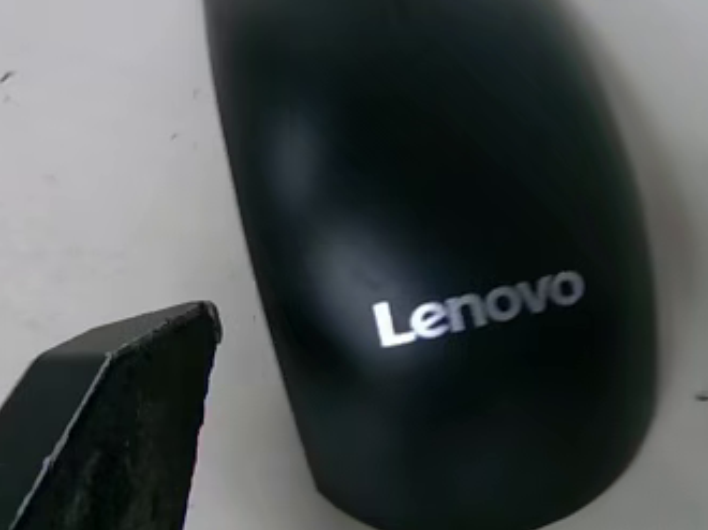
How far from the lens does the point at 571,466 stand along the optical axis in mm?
106

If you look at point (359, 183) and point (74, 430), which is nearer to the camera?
point (74, 430)

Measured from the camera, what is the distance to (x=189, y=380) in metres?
0.10

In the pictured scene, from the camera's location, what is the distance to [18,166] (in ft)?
0.45

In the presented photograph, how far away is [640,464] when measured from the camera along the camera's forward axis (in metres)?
0.11

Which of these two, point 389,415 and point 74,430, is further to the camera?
point 389,415

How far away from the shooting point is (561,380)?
10.3 centimetres

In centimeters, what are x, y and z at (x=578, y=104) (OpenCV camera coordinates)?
(3.2, -2.3, 11.9)

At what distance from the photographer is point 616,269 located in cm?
10.8

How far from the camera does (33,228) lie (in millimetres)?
132

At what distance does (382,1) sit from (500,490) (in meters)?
0.07

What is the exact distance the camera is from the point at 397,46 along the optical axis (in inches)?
4.74

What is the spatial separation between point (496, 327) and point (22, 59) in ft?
0.31

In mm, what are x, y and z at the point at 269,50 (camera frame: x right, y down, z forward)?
(-12, -31, 125)

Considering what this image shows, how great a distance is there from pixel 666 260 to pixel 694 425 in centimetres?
2.6

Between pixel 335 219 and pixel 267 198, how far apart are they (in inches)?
0.49

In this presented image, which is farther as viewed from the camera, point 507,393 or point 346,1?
point 346,1

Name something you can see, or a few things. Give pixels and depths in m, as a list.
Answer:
- mouse cover (436, 228): 0.106 m
